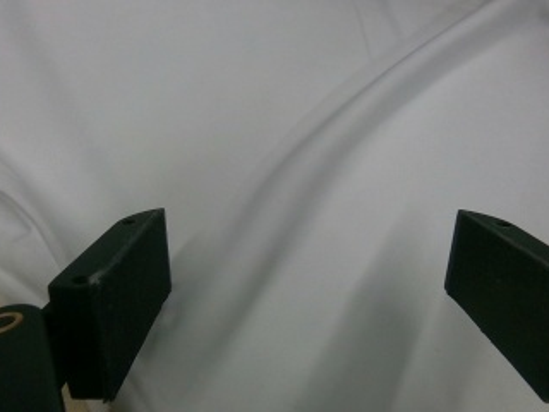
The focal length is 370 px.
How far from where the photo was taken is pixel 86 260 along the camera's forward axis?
66 mm

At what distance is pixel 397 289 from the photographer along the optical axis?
116 millimetres

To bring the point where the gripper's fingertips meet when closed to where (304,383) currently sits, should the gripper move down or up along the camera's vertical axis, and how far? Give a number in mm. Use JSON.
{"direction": "down", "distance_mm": 40}

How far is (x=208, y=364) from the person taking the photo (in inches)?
3.85

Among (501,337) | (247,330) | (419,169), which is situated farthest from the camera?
(419,169)

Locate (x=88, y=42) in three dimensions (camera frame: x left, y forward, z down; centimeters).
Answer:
(6.9, 13.8, -6.1)

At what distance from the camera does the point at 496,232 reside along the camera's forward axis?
0.078 m

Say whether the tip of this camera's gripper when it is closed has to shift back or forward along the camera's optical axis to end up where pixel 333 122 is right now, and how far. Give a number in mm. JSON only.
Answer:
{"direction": "forward", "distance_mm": 28}

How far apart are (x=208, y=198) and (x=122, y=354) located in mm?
59

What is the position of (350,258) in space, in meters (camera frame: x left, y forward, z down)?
(-0.024, 0.118, 0.017)

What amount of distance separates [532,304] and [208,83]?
0.120 metres

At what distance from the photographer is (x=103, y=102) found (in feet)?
0.419

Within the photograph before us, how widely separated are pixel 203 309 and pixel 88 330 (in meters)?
0.046

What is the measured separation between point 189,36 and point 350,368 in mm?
133

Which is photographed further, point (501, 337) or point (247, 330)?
point (247, 330)

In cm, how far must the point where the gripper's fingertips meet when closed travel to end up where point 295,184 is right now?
2.0

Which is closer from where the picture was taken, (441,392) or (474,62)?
(441,392)

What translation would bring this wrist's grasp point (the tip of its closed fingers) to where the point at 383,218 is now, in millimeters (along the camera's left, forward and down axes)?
(-27, 13, -3)

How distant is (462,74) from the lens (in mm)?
167

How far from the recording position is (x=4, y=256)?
0.100 meters

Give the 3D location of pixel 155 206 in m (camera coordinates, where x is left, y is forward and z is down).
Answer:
(0.037, 0.114, 0.000)

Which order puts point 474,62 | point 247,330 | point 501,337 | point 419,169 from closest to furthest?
point 501,337 → point 247,330 → point 419,169 → point 474,62

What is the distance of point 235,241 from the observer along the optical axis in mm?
114

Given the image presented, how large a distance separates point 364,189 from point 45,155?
0.342 ft

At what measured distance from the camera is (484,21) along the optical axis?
189 millimetres

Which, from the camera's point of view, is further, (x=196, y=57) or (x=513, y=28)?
(x=513, y=28)

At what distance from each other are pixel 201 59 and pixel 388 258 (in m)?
0.101
